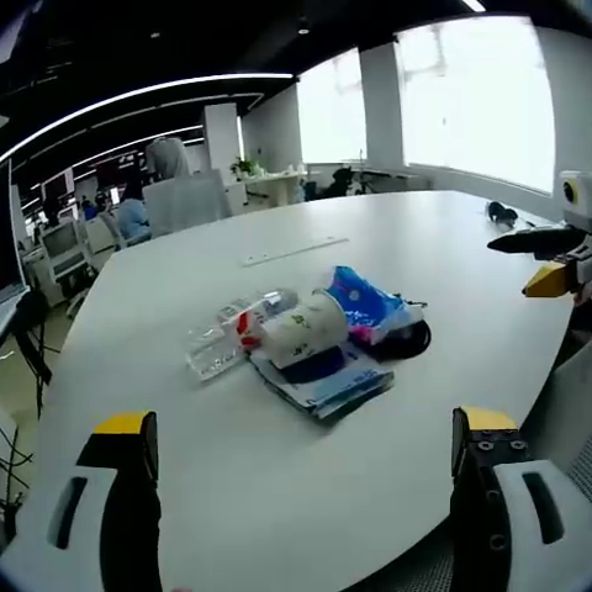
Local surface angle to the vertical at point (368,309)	33 degrees
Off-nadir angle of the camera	60 degrees
